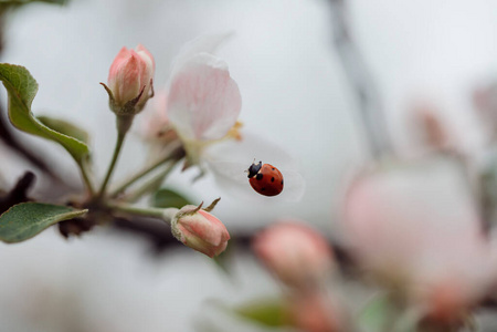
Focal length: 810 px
how far is it the surface at column 147, row 73 to the apple blossom at column 202, row 103
Use mm.
Answer:
12 mm
how far is it the flower stem at column 117, row 148 to the surface at column 215, row 148
Use mm.
Answer:
23 mm
how far is it the surface at column 23, row 231 to the surface at column 205, row 61
Options: 28 mm | 68 mm | 106 mm | 43 mm
Answer:
43 mm
